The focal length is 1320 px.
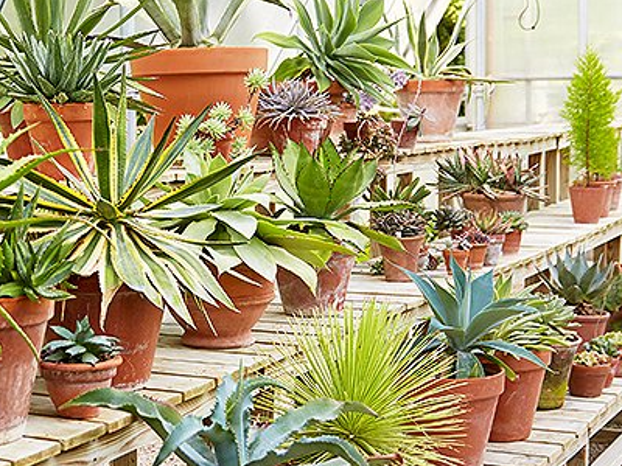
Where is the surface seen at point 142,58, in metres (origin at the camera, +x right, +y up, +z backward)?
(-0.40, 0.42, -3.11)

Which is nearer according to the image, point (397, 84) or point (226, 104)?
point (226, 104)

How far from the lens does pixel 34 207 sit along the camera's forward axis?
239cm

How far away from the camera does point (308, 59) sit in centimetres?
368

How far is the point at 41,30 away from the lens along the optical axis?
8.87 ft

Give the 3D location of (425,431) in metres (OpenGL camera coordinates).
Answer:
(0.27, -0.47, -3.20)

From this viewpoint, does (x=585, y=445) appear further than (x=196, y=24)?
Yes

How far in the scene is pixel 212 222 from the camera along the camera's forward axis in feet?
8.75

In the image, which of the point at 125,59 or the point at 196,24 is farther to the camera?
the point at 196,24

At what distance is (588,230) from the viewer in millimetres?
5539

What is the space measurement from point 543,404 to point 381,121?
120cm

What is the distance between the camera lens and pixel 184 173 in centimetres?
304

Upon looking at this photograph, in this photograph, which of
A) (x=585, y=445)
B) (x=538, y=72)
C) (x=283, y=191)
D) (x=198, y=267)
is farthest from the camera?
(x=538, y=72)

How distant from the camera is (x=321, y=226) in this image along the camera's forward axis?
304 cm

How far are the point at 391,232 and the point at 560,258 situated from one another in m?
1.44

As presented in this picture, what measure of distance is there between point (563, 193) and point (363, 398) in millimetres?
4327

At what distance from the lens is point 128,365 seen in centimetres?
252

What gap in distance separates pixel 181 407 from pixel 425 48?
2.47 meters

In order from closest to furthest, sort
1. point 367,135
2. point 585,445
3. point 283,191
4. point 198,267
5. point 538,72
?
point 198,267
point 283,191
point 367,135
point 585,445
point 538,72

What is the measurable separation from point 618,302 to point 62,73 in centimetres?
318

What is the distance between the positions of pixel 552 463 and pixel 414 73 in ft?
4.23

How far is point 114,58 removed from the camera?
276cm

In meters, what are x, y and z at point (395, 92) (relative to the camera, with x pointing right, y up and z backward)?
(0.27, 0.45, -4.24)
